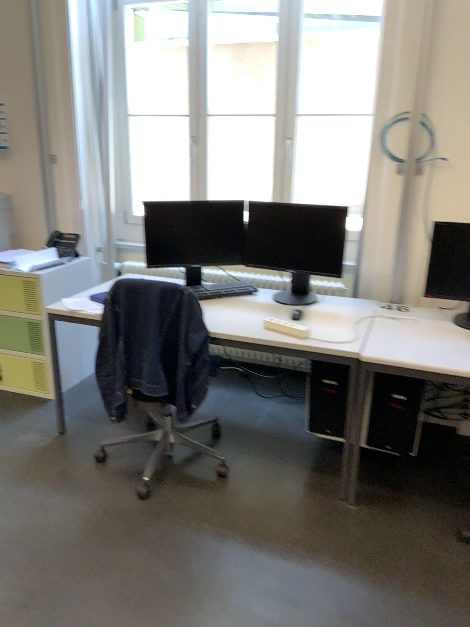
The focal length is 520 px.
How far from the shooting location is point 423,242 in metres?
2.79

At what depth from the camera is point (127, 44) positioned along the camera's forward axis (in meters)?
4.16

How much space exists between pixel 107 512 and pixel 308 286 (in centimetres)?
154

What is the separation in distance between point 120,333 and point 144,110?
8.35ft

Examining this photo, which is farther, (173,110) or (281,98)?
(173,110)

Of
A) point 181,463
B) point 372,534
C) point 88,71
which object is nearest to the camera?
point 372,534

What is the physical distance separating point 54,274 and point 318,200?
1.75 m

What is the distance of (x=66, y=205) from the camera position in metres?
3.51

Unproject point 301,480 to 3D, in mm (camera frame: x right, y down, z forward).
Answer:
(323, 834, 2516)

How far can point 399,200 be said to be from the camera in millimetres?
2762

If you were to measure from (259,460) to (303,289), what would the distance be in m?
0.93

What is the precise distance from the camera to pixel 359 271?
296 centimetres

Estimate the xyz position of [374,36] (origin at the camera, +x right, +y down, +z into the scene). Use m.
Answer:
(0.74, -1.41, 2.74)

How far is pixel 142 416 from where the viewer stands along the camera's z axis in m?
2.97

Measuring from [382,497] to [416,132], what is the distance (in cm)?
178

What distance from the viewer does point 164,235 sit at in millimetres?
2818

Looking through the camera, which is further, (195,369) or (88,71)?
(88,71)

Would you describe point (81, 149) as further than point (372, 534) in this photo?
Yes

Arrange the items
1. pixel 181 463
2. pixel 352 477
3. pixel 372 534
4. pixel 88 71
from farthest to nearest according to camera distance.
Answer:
pixel 88 71, pixel 181 463, pixel 352 477, pixel 372 534

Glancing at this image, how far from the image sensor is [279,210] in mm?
2781

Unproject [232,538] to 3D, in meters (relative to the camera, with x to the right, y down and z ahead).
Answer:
(-0.01, 0.95, 2.13)

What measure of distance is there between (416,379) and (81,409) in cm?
195

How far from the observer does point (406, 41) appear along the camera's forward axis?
253 cm
